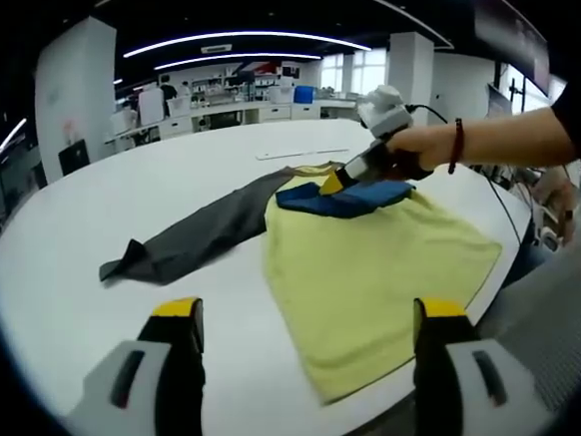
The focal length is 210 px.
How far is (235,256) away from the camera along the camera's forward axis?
0.266 m

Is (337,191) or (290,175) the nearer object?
(337,191)

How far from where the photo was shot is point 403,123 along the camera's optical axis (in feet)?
0.794

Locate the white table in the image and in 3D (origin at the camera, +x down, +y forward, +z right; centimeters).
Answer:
(127, 188), at (-7.9, 45.8, -46.5)

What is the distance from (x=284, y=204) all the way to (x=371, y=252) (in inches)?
6.34

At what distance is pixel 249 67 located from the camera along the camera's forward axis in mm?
5477

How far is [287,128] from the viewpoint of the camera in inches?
37.21

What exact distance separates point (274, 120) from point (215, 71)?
499.7 centimetres

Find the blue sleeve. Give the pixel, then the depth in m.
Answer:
(346, 199), 0.360 m

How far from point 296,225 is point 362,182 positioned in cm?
11.8

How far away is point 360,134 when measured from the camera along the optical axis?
0.880 m

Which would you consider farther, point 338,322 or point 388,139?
point 388,139

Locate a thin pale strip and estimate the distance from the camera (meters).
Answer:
(291,155), 0.596 meters

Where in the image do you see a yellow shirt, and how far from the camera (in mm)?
[366,267], 242 mm

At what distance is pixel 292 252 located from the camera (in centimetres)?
26.7

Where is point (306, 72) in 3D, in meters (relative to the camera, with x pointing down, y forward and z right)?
(-5.094, 6.077, 0.486)

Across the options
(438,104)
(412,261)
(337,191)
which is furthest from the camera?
(438,104)

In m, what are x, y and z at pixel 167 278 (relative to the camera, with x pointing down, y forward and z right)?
(0.078, 0.227, -0.158)

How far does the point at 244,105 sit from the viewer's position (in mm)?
2240

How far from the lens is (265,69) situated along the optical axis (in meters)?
5.663

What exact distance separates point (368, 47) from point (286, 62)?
282.0 centimetres
